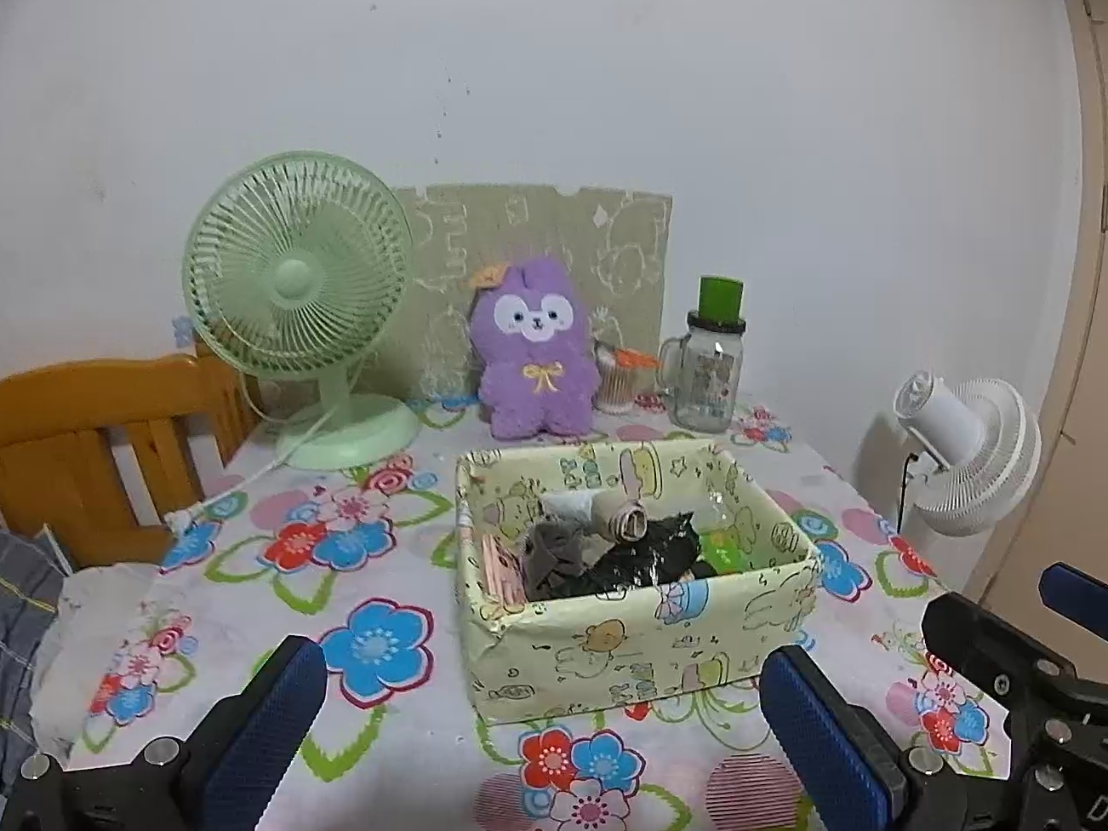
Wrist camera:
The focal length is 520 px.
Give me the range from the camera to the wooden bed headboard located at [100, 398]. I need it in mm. Approx. 564 millimetres
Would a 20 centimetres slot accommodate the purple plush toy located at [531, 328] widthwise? Yes
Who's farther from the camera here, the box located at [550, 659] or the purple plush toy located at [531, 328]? The purple plush toy
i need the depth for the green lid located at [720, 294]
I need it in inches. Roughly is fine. Approx. 21 inches
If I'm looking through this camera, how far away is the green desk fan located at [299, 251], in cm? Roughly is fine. Approx. 37 centimetres
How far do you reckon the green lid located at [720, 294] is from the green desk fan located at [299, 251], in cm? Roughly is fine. Approx. 44 centimetres
